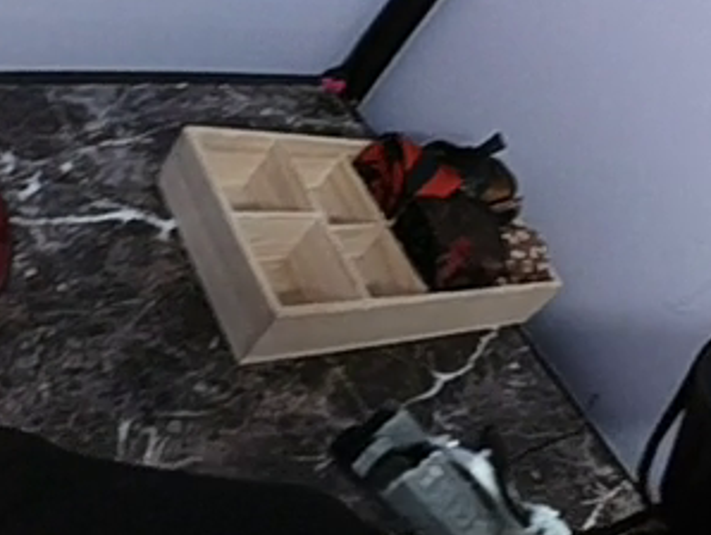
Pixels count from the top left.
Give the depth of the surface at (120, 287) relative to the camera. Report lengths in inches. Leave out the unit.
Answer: 19.7
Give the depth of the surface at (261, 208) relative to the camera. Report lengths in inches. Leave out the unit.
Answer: 23.2
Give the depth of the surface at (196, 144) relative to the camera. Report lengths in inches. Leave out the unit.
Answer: 21.4
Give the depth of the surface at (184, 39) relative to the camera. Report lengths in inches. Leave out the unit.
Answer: 27.0
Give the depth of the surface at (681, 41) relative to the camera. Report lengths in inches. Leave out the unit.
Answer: 25.5
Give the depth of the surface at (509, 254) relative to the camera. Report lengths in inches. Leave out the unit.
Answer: 25.8
